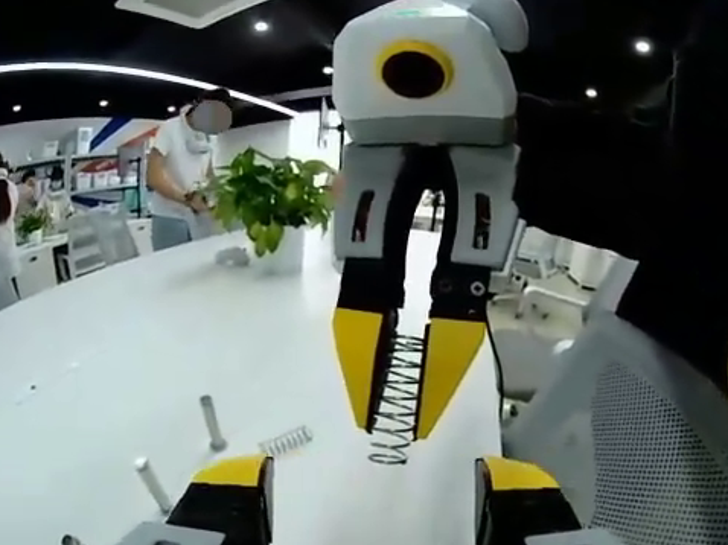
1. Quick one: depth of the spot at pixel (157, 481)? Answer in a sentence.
The spot at pixel (157, 481) appears at a camera distance of 159 millimeters.
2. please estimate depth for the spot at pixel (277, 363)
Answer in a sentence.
The estimated depth of the spot at pixel (277, 363) from the camera is 410 millimeters.
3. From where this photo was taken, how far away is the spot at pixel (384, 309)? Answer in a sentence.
The image puts the spot at pixel (384, 309) at a depth of 124 millimeters.
